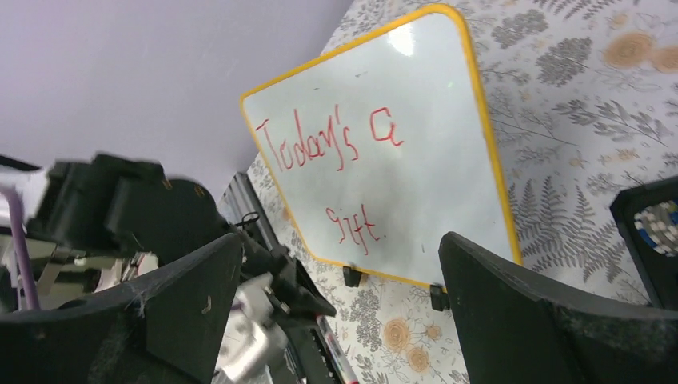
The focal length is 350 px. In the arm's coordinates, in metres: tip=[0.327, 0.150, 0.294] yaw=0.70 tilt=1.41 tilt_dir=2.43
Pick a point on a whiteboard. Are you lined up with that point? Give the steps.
Whiteboard: pixel (370, 127)
Spot straight below the gripper: (552, 310)
Error right in the picture ≈ -0.074 m
Error up in the picture ≈ 0.164 m
Picture right, in the arm's axes = (cos(yaw), sin(yaw)) = (cos(0.70), sin(0.70)) = (0.765, 0.644)
Picture up, in the arm's axes = (-sin(yaw), cos(yaw)) = (-0.644, 0.765)
Move = error right × picture right + error up × picture up = -0.074 × (0.765, 0.644) + 0.164 × (-0.644, 0.765) = (-0.162, 0.078) m
Goal = tip + move = (0.327, 0.150) + (-0.162, 0.078) = (0.165, 0.228) m
Length of the move = √((-0.162)² + 0.078²) = 0.180 m
Lined up (within 0.02 m)? 0.180 ≥ 0.02, so no
